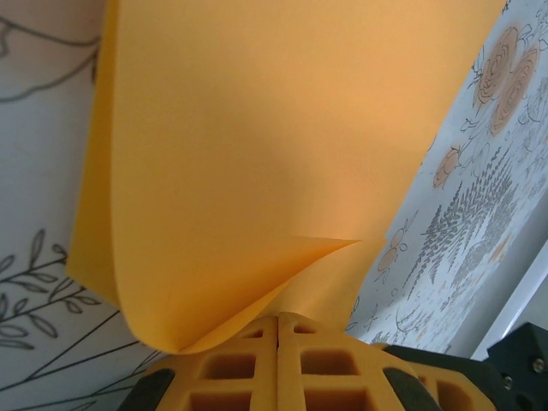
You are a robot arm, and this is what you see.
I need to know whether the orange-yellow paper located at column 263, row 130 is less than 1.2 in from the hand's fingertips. No
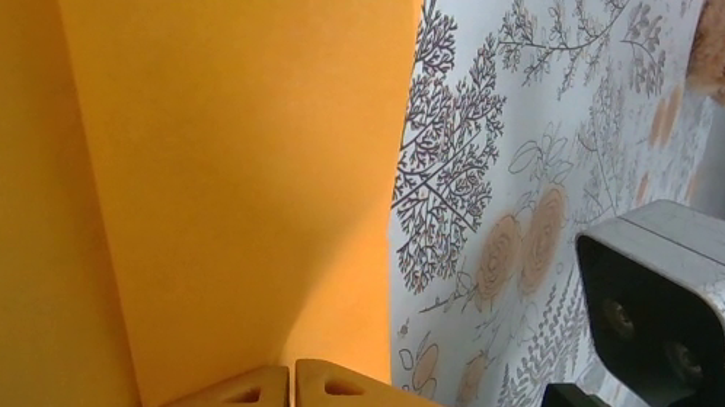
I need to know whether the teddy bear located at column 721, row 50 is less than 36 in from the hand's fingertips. Yes
